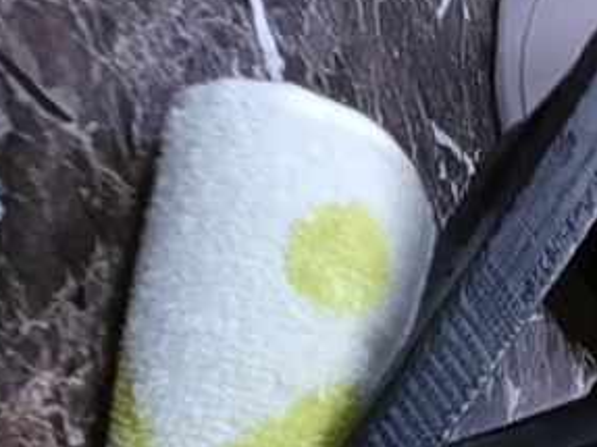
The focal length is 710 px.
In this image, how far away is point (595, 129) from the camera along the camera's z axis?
0.255 feet

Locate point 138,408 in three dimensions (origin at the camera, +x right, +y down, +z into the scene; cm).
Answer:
(-2.1, 2.5, 9.1)

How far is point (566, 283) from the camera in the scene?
123mm

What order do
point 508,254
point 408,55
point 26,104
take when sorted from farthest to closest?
point 408,55 → point 26,104 → point 508,254

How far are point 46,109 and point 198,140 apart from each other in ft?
0.082

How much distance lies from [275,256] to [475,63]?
8.87 inches

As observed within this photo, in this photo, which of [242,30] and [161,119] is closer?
[161,119]

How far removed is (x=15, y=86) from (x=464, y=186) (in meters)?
0.183

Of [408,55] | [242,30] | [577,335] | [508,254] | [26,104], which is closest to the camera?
[508,254]

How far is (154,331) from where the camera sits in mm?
94

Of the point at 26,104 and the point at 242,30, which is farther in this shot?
the point at 242,30

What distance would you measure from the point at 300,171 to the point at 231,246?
0.55 inches

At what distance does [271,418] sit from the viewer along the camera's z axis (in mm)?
86

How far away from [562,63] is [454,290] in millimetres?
213

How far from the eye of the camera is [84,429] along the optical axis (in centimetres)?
10.0

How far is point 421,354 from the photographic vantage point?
80mm

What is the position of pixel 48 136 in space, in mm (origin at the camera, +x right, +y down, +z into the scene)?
(-38, -14, 104)

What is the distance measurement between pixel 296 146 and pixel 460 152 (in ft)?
0.550

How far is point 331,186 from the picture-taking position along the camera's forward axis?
9.7 centimetres

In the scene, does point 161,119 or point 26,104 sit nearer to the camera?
point 26,104

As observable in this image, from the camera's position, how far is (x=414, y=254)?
0.103 meters

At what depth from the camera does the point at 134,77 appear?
4.79 inches

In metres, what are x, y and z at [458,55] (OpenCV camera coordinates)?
(0.064, -0.067, 0.275)
